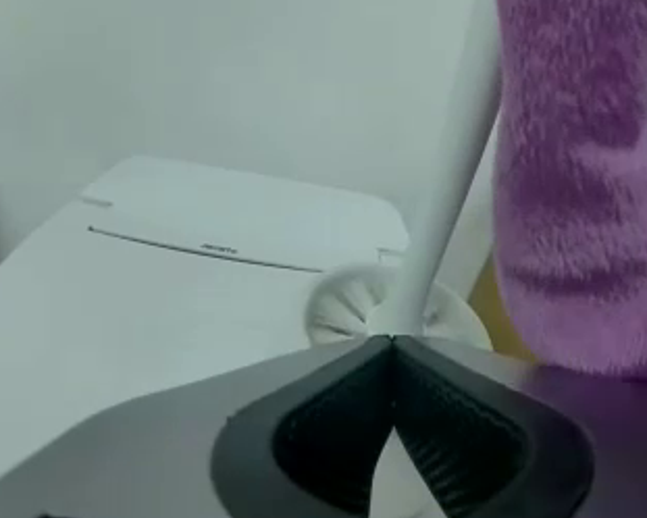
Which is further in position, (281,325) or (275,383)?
(281,325)

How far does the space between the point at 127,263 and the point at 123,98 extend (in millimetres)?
357

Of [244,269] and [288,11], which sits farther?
[288,11]

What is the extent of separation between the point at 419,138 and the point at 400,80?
4.49 inches

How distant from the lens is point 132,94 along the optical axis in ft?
1.49

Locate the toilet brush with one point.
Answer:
[460, 119]

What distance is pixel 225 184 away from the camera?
0.42 m

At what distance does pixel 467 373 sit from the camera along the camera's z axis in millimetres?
83

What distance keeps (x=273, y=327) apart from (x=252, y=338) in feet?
0.06

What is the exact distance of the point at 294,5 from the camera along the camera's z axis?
15.19 inches

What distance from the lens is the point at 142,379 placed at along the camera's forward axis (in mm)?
205

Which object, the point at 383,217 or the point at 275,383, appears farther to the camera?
the point at 383,217

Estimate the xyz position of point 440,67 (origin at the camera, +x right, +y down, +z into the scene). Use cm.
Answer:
(19.2, -32.6, 44.3)

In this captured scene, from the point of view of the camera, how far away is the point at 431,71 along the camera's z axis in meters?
0.45

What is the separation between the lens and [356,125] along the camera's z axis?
0.50 metres

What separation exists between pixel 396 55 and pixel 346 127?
0.15 metres

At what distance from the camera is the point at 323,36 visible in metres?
0.41

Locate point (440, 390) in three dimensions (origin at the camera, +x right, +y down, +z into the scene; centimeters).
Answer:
(3.1, 3.8, 8.4)
